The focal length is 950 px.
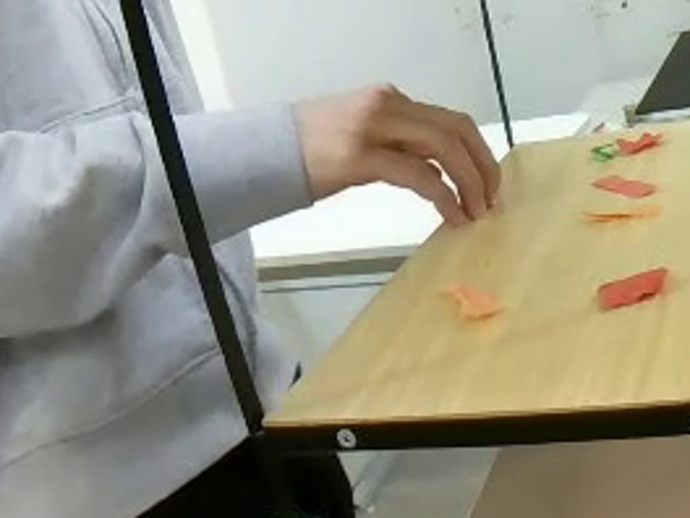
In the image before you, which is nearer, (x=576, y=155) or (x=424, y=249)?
(x=424, y=249)

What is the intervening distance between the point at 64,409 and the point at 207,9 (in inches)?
57.23

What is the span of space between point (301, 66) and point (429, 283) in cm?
180.6

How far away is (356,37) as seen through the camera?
2.431 m

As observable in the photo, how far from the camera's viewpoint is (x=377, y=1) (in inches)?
99.98

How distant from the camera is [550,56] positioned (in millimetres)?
3395

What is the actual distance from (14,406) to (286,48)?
1.666 metres

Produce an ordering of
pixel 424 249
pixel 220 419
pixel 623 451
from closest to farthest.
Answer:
1. pixel 424 249
2. pixel 623 451
3. pixel 220 419

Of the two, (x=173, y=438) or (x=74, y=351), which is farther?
(x=173, y=438)

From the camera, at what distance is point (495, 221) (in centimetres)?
51.9

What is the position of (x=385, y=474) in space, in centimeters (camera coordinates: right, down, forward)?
(8.2, 48.0, 208.0)

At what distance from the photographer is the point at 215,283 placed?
1.110ft

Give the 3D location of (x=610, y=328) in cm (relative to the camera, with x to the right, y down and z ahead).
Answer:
(10.1, 2.7, 35.0)

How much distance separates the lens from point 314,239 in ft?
3.885

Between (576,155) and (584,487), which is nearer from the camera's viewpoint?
(584,487)

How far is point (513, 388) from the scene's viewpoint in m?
0.326

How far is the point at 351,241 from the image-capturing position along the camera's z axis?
3.701 feet

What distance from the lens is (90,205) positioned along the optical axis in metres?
0.480

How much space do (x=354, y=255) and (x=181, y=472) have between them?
492 mm

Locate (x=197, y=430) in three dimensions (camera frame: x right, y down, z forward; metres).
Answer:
(-0.107, 0.120, 0.664)

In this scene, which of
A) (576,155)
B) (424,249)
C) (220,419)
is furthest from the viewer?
(220,419)

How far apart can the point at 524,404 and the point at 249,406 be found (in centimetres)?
10.5

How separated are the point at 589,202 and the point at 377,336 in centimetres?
16.9
